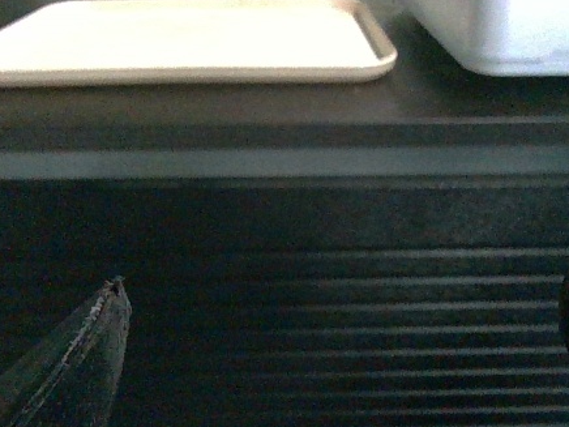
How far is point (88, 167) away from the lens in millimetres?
307

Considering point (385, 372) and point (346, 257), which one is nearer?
point (346, 257)

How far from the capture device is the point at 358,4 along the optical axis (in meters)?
0.492

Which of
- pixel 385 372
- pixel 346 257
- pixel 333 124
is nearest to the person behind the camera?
pixel 333 124

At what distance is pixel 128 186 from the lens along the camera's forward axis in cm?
30.4

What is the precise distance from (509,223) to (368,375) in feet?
0.495

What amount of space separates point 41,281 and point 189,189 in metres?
0.123

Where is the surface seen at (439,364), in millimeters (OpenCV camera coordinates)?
(111, 109, 380)

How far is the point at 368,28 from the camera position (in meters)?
0.437

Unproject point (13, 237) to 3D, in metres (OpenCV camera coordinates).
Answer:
(-0.166, 0.014, 0.325)

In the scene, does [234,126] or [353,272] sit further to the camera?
[353,272]

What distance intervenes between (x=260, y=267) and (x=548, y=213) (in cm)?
17.8

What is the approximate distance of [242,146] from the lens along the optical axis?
29.5 cm

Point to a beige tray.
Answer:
(179,38)

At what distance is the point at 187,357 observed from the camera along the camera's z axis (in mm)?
371

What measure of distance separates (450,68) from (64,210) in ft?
0.887

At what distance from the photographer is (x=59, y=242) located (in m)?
0.326

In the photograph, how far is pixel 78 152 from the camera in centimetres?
30.2
